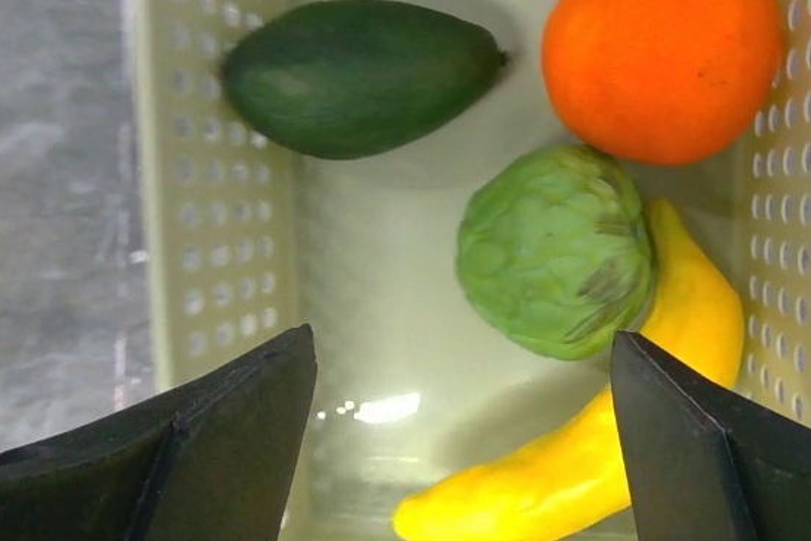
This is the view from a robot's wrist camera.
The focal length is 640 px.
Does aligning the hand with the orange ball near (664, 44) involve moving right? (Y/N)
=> Y
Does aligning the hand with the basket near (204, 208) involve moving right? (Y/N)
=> N
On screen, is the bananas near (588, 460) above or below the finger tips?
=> below
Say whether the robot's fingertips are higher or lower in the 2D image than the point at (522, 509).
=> higher
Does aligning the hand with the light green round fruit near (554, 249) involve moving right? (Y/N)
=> Y
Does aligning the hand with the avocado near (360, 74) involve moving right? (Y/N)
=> N
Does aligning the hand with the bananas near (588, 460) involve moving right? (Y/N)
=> Y
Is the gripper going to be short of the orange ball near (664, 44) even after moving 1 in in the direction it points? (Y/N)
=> Y
